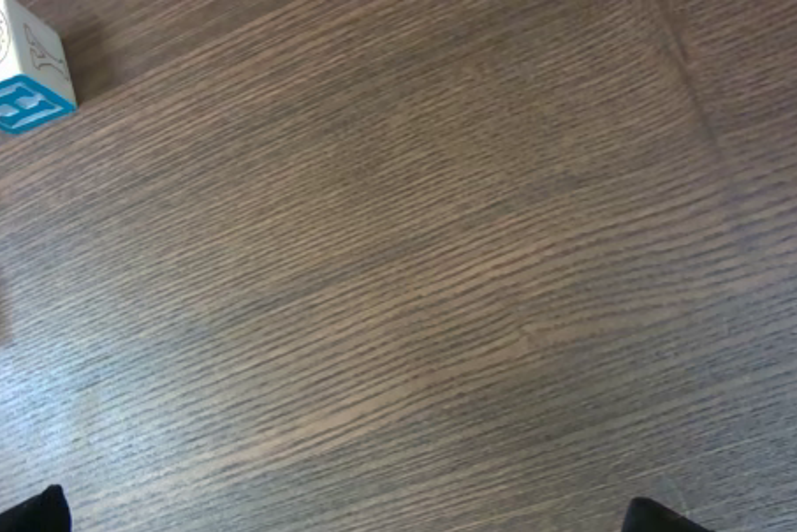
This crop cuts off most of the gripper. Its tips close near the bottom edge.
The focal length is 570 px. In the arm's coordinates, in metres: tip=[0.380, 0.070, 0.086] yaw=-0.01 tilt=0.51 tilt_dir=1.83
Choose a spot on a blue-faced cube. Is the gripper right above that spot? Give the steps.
Blue-faced cube: at (4, 67)
Going straight down, the gripper lands at: (387, 436)
Gap right in the image ≈ -0.126 m
Gap up in the image ≈ 0.122 m
Image right, in the arm's axes = (cos(yaw), sin(yaw)) = (cos(-0.01), sin(-0.01)) = (1.000, -0.010)
Image up, in the arm's axes = (-sin(yaw), cos(yaw)) = (0.010, 1.000)
Move = gap right · image right + gap up · image up = -0.126 · (1.000, -0.010) + 0.122 · (0.010, 1.000) = (-0.125, 0.123) m
New position = tip + move = (0.380, 0.070) + (-0.125, 0.123) = (0.255, 0.193) m
Length of the move = √((-0.125)² + 0.123²) = 0.175 m
Lined up (within 0.02 m)? 0.175 ≥ 0.02, so no
